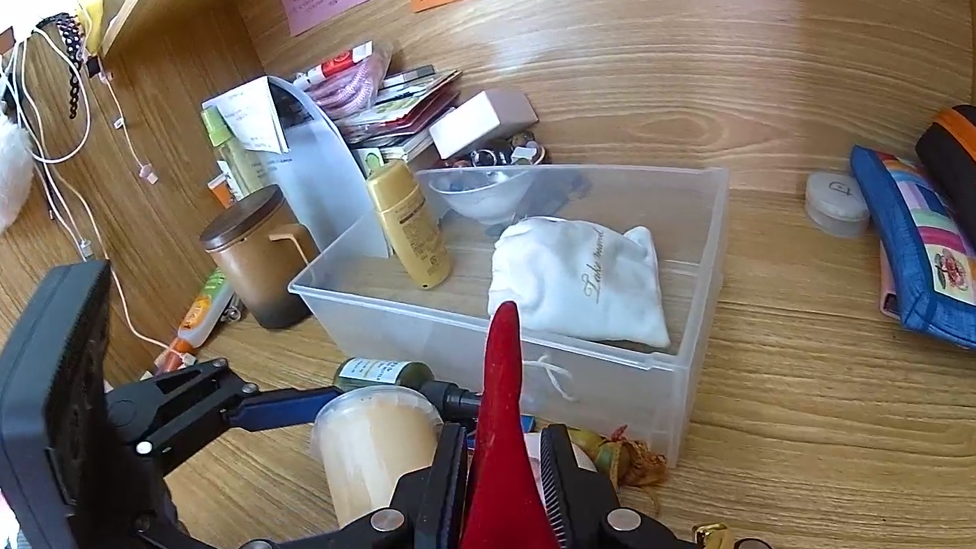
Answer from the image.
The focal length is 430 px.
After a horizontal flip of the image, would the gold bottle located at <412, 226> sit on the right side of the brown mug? no
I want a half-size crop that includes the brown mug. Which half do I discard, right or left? right
